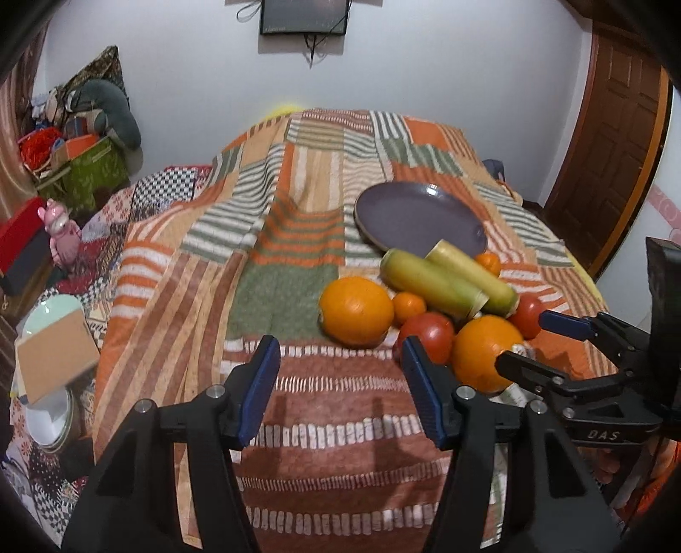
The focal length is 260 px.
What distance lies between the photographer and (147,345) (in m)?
0.192

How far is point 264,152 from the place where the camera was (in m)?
0.470

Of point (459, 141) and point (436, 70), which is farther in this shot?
point (436, 70)

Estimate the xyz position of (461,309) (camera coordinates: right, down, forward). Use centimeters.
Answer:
(10.7, 3.1, 21.5)

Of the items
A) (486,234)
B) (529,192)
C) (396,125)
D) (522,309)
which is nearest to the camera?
(522,309)

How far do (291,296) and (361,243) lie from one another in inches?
4.61

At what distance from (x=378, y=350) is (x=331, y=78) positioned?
133.4 centimetres

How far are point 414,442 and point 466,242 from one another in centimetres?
28.2

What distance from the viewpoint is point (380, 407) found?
0.548ft

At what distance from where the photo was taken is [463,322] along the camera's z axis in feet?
0.774

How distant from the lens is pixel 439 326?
0.193 metres

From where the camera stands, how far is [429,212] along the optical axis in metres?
0.383

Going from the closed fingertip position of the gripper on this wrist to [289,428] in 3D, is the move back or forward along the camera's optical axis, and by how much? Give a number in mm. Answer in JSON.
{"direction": "forward", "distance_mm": 23}

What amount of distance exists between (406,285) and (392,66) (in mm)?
1345

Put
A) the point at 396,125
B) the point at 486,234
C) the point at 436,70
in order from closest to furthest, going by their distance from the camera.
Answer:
the point at 486,234 → the point at 396,125 → the point at 436,70

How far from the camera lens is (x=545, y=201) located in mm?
1727

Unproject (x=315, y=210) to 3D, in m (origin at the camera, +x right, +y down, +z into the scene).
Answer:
(-0.038, -0.096, 0.380)

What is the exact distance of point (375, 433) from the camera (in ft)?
0.490

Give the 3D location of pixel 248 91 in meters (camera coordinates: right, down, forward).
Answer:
(-0.463, -0.912, 1.008)

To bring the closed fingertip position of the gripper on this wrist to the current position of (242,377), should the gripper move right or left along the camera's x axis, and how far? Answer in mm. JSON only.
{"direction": "left", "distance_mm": 35}

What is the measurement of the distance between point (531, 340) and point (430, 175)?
385 mm

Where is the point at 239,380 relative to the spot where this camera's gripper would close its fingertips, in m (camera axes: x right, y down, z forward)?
(-0.035, 0.002, -0.049)

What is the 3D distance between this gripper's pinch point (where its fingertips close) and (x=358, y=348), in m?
0.091

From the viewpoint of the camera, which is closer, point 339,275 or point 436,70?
point 339,275

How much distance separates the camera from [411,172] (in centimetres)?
48.3

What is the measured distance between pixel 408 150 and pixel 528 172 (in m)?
1.791

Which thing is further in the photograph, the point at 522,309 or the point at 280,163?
the point at 280,163
